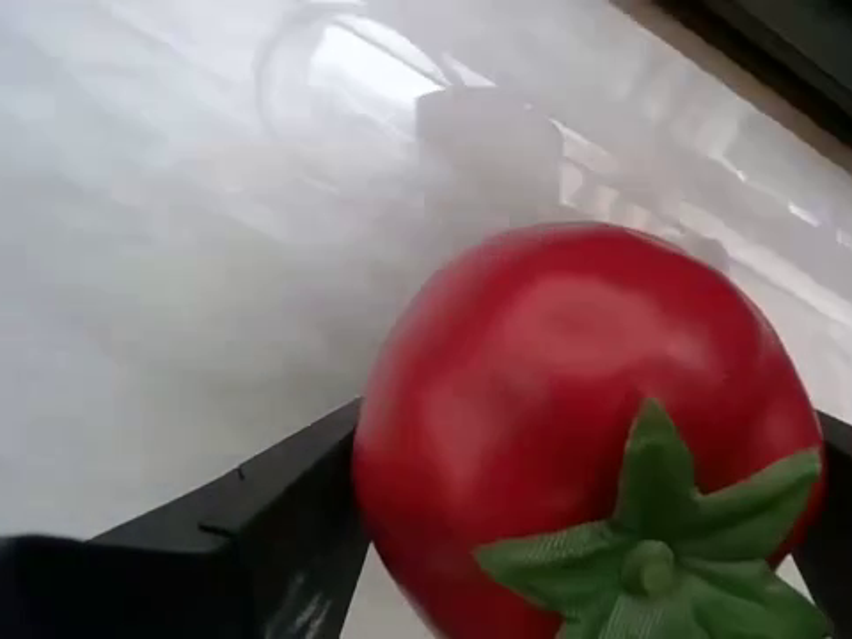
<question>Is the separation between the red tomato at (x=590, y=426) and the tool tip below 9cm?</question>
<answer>yes</answer>
